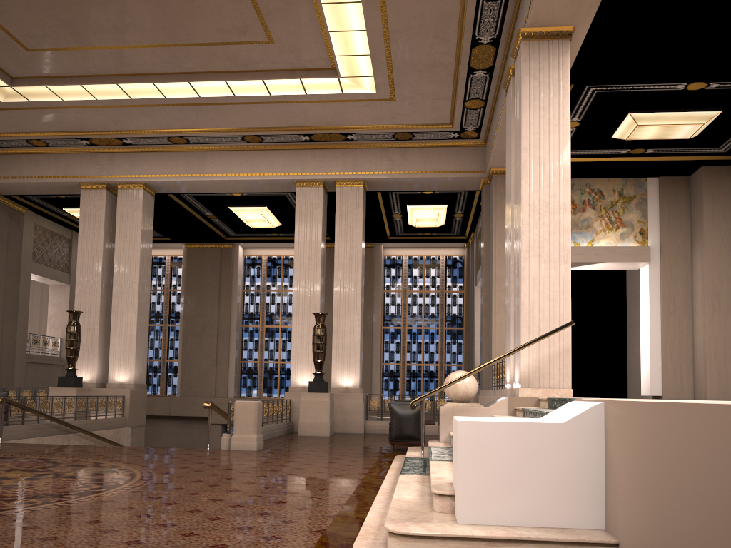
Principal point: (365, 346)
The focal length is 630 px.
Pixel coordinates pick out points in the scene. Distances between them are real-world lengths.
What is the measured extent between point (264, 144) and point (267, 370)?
9539 mm

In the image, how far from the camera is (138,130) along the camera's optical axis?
1546 cm

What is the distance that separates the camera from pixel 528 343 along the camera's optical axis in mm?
8243

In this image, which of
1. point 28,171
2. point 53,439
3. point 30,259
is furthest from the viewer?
point 30,259

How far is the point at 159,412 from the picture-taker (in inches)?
891

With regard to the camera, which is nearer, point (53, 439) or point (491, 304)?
point (53, 439)

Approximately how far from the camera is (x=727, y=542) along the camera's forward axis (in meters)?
2.38

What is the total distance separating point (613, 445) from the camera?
151 inches

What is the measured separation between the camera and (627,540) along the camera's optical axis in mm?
3538

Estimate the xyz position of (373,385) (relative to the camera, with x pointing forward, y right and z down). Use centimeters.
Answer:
(2230, 29, 140)

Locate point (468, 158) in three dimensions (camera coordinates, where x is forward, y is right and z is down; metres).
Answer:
(15.55, 2.55, -4.63)

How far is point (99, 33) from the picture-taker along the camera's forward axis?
11.5 metres

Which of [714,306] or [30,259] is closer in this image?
[714,306]

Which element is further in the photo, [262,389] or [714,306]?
[262,389]

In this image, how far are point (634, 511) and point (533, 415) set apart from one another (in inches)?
157

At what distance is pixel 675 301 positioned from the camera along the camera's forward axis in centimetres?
1498

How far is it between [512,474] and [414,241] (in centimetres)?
1885

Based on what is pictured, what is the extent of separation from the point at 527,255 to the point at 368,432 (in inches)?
296

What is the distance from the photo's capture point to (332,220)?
19756mm

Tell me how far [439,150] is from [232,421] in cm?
887

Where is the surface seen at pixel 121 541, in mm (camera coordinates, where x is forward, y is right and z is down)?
(4040, -1571, 1253)

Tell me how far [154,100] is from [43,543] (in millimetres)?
12243

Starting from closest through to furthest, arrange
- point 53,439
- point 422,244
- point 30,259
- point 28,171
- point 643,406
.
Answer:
point 643,406, point 53,439, point 28,171, point 30,259, point 422,244
